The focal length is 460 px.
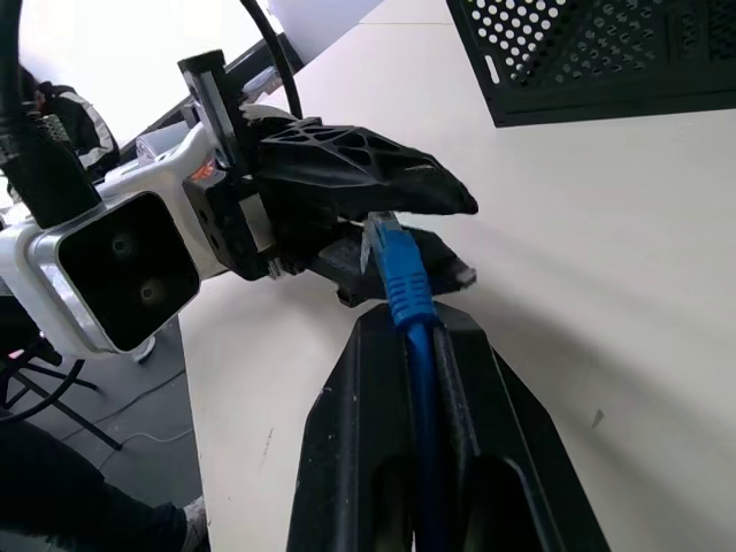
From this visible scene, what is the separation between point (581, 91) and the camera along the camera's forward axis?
0.820ft

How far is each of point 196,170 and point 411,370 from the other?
0.439 ft

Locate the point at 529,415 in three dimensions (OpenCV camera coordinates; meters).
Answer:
(0.024, 0.020, 0.066)

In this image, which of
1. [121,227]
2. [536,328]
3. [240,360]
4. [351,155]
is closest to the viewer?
[351,155]

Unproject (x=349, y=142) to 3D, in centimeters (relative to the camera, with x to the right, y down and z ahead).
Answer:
(-0.4, -3.7, 12.5)

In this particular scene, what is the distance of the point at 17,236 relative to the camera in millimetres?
137

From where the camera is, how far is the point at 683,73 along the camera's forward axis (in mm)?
214

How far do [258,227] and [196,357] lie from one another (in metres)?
0.176

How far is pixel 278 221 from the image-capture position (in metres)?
0.168

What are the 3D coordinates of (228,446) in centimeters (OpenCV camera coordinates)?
(-7.1, 9.1, 23.9)

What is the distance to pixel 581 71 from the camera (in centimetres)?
24.2

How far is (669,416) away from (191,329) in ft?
0.966

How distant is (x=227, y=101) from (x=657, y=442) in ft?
0.575

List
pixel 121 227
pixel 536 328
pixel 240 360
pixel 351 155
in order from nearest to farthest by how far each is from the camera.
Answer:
pixel 351 155 < pixel 121 227 < pixel 536 328 < pixel 240 360

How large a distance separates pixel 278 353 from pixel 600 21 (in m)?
0.239

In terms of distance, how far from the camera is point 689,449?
0.136 m

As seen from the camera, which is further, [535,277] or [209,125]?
[535,277]

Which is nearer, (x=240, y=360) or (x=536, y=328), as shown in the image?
(x=536, y=328)

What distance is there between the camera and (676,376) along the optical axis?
15.0 centimetres

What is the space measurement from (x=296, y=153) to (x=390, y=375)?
91mm

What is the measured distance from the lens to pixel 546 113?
0.892 feet

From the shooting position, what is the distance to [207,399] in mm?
274
